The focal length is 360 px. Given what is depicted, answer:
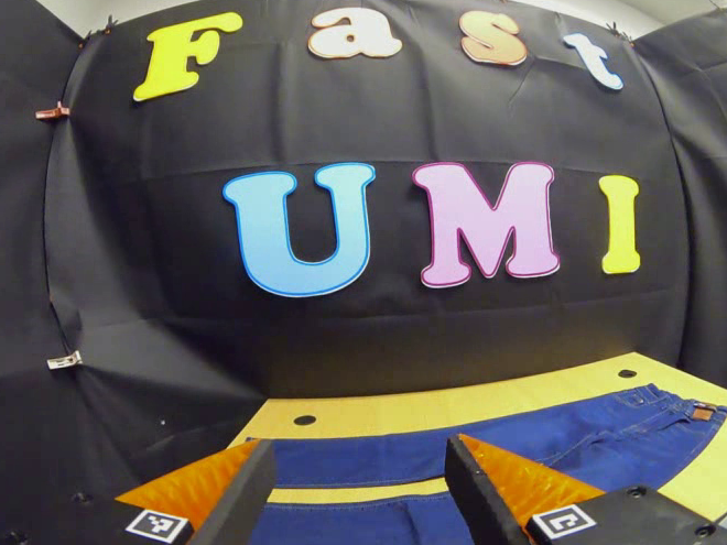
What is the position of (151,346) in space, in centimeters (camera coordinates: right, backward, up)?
(-50.2, -70.8, -19.5)

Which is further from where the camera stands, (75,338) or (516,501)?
(75,338)

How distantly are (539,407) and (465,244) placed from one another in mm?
459

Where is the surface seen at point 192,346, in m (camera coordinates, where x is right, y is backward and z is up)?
(-0.407, -0.749, -0.197)

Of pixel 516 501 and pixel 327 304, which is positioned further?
pixel 327 304

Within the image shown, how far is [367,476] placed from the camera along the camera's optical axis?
0.48 m

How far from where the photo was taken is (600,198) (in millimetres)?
754

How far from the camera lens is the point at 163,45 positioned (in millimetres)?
654

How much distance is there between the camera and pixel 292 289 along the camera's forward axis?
0.74 metres

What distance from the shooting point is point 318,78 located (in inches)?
26.93

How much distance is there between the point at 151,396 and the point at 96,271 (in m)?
0.36

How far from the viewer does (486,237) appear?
0.74m

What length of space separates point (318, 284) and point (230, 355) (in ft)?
0.95

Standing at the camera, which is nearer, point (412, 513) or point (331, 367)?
point (412, 513)

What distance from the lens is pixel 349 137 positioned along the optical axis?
0.71 metres

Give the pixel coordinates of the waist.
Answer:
(676, 409)

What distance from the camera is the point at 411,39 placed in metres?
0.69

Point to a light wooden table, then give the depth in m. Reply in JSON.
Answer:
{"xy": [423, 407], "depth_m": 0.744}

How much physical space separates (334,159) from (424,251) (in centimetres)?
29.9
